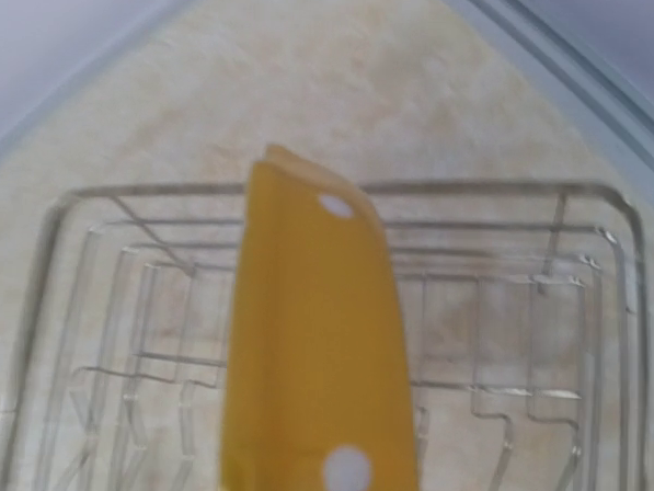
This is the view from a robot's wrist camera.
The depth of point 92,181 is 17.7 inches.
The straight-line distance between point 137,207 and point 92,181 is 2.3 inches.
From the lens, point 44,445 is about 15.1 inches away.
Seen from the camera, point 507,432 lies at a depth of 11.9 inches.
